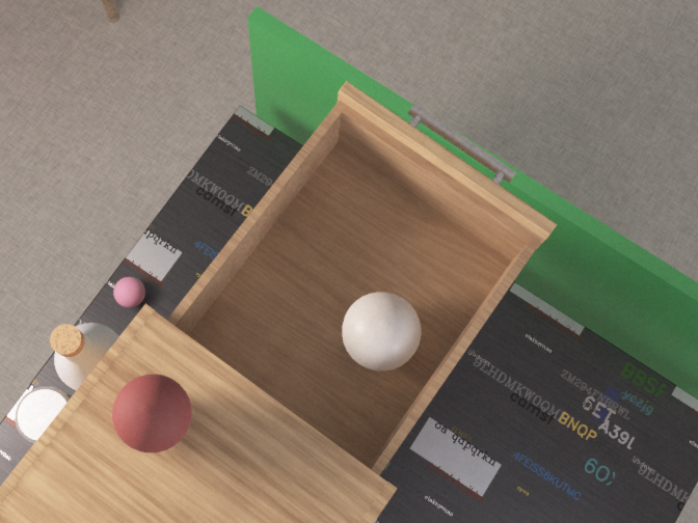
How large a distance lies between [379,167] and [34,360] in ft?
4.63

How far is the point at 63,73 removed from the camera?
223.2cm

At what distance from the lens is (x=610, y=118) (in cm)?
228.1

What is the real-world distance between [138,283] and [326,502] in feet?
1.93

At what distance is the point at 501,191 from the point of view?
2.612 ft

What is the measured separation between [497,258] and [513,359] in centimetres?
42.0

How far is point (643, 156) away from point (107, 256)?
4.117 feet

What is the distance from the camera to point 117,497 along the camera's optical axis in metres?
0.71

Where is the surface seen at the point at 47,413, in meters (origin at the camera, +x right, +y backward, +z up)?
(-0.343, -1.090, -0.173)

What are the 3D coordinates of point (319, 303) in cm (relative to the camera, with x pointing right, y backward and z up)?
(-2.6, -85.1, -3.7)

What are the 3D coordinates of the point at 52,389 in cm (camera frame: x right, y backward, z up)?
(-33.9, -109.8, -14.7)

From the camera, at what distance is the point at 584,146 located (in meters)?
2.26

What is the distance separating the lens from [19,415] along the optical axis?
3.569 feet

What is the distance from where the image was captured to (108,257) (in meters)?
2.13

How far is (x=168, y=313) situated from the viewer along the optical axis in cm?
125.0

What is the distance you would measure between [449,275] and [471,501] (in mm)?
458

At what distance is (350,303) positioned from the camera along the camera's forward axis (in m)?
0.85
